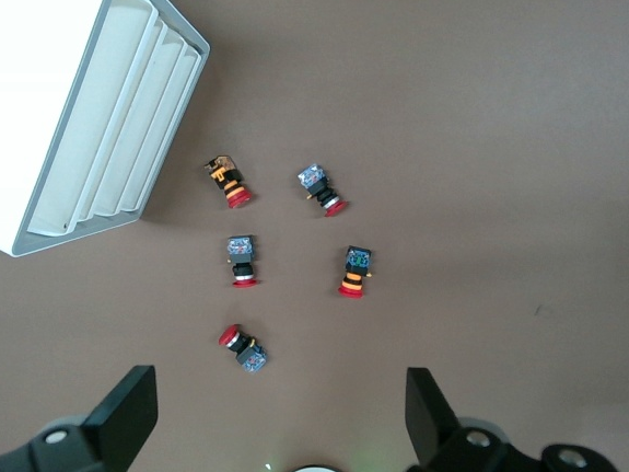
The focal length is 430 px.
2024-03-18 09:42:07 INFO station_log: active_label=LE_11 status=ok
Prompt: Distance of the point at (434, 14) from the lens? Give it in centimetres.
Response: 61.4 centimetres

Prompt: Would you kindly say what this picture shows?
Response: It shows a view from a gripper over a plain surface with a few small red-ended parts and a white slotted container.

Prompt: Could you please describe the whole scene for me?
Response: Several small components with red round ends and dark, banded bodies lie scattered on a plain brownish-grey surface. A white container with long parallel slots and a grey rim sits in the upper left corner. Two dark gripper fingers reach in from the bottom edge.

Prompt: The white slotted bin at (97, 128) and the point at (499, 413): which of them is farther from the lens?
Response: the point at (499, 413)

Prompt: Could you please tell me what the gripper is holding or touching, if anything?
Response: Nothing; it appears empty.

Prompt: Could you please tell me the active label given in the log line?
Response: LE_11

